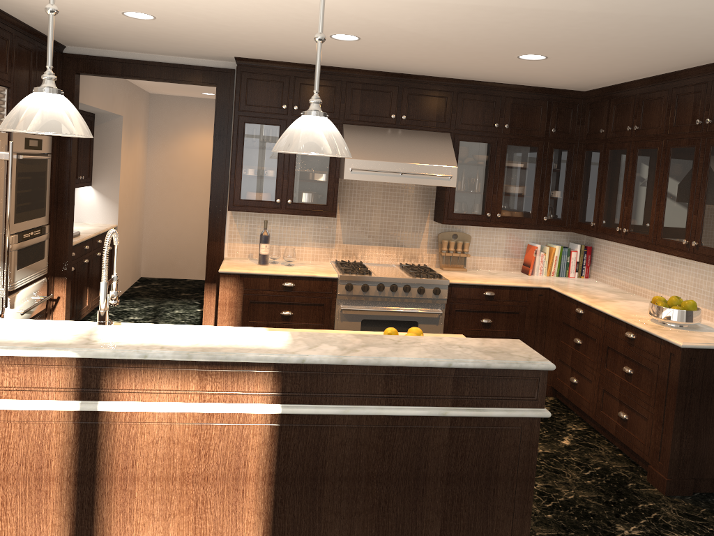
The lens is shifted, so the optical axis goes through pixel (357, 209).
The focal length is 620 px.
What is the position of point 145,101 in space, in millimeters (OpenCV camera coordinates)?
(-2846, -1454, 8280)

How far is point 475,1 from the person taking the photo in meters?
2.90

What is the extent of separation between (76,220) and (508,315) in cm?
496

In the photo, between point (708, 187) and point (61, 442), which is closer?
point (61, 442)

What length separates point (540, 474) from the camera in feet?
12.3

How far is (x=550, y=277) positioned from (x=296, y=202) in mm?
2408

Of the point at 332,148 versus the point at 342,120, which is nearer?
the point at 332,148

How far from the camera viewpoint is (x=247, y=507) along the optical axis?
7.29ft

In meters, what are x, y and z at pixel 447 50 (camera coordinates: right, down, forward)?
(0.61, -1.06, 4.10)

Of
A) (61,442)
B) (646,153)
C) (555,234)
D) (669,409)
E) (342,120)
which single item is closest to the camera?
(61,442)

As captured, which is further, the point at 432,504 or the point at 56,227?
the point at 56,227

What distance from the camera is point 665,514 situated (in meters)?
3.39

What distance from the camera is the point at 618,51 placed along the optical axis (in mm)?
3736

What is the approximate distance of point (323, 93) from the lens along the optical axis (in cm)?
513

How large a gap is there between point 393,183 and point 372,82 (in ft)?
3.10

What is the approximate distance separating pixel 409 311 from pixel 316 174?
1369mm

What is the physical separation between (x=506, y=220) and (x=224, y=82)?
273cm

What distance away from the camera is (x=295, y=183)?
5.15 m

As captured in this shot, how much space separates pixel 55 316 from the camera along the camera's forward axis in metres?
5.24

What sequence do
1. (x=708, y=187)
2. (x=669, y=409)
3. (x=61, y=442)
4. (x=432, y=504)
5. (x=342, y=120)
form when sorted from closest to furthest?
(x=61, y=442), (x=432, y=504), (x=669, y=409), (x=708, y=187), (x=342, y=120)

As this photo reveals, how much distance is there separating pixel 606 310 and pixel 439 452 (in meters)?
2.49

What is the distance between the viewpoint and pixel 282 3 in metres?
3.21

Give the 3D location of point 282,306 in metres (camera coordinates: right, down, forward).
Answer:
(-0.60, 0.77, 4.91)
